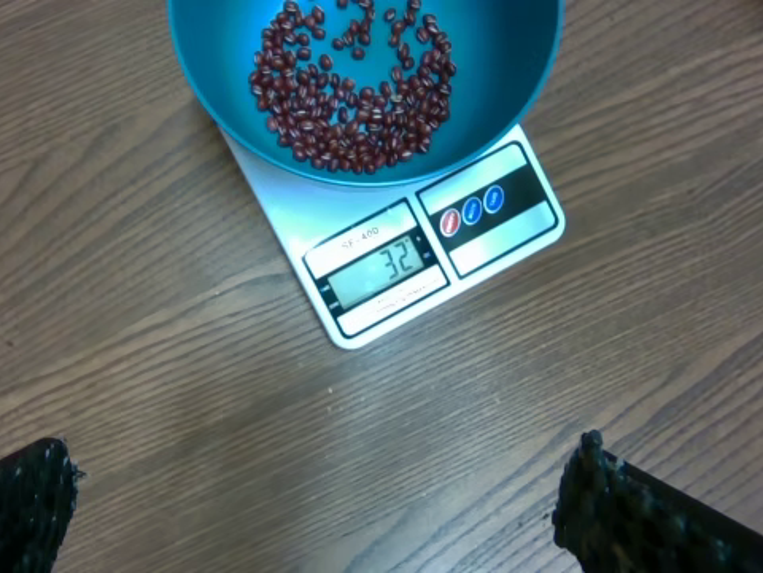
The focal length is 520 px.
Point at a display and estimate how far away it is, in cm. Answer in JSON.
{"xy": [393, 261], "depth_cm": 29.1}
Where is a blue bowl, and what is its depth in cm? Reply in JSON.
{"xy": [503, 31], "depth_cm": 25.7}
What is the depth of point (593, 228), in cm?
31.2
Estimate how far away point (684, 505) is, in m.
0.070
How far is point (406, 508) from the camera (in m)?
0.296
